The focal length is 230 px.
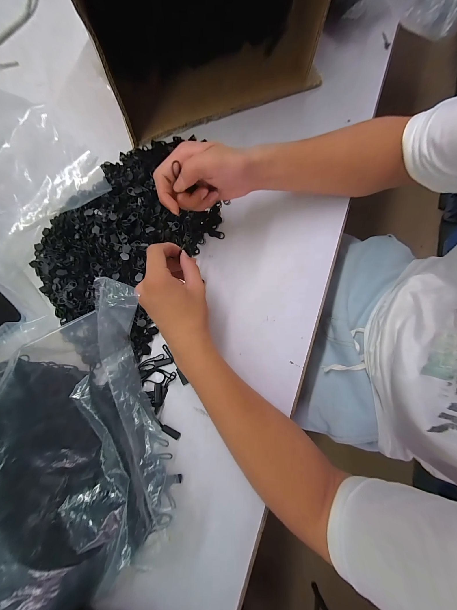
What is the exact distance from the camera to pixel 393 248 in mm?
429

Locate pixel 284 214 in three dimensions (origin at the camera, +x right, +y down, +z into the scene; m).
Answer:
(0.085, -0.138, 0.357)

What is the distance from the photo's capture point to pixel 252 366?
0.304 meters

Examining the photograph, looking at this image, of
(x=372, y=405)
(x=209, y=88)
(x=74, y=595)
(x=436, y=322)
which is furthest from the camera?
(x=209, y=88)

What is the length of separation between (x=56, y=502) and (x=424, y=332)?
18.09 inches

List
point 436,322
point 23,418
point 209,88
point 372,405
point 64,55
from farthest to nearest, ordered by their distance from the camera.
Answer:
1. point 64,55
2. point 209,88
3. point 372,405
4. point 436,322
5. point 23,418

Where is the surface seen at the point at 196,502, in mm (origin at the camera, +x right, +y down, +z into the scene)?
(-39, 235, 260)

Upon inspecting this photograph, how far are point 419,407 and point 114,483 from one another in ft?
1.082

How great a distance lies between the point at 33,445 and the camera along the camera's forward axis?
0.192 metres

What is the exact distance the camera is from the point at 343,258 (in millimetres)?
425

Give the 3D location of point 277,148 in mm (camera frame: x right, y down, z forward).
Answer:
(56, -182, 274)

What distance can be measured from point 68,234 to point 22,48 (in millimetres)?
425

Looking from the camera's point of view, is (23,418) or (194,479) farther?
(194,479)

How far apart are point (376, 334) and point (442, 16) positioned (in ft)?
1.724

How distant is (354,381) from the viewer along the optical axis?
37.6 cm

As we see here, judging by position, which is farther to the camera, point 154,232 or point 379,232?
point 379,232

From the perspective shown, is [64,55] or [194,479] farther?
[64,55]

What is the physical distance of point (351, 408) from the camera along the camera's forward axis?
360mm

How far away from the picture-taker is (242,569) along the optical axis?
0.247m

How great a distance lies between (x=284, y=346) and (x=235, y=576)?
26.6 centimetres

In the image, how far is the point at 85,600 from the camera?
0.226 meters

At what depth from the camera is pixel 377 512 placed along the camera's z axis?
184 millimetres
